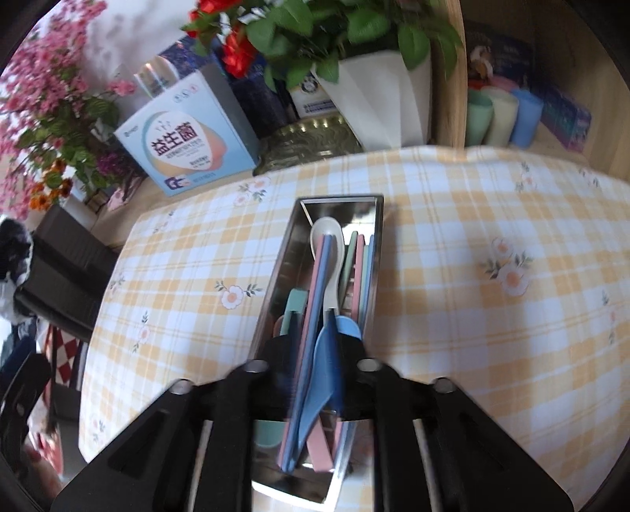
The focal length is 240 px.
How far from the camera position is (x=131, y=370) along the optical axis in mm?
259

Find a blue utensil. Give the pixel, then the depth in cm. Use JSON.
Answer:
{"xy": [315, 394], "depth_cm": 16.9}

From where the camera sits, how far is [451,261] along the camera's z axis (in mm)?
217

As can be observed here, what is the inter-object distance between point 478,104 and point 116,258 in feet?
3.181

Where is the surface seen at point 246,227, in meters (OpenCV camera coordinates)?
(-0.089, -0.048, 0.329)

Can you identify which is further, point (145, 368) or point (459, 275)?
point (145, 368)

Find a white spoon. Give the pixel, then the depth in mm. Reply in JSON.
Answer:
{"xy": [326, 226], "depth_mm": 259}

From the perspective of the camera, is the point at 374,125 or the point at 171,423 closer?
the point at 171,423

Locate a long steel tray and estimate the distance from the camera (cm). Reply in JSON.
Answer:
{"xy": [284, 256], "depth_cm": 23.1}

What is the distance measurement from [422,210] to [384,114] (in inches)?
5.33

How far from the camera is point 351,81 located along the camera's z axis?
22.5 cm

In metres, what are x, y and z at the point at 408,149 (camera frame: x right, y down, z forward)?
(0.140, -0.162, 0.304)

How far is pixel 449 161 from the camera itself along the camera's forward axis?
0.271 meters

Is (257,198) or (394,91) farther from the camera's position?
(257,198)

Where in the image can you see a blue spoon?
(349, 329)

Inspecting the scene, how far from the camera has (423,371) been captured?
6.86 inches

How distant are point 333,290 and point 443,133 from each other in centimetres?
28.8

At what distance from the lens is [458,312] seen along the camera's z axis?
18.9 cm

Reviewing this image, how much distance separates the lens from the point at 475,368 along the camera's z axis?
0.158 m

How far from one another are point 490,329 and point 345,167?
0.275m

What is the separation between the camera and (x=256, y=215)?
0.335 meters
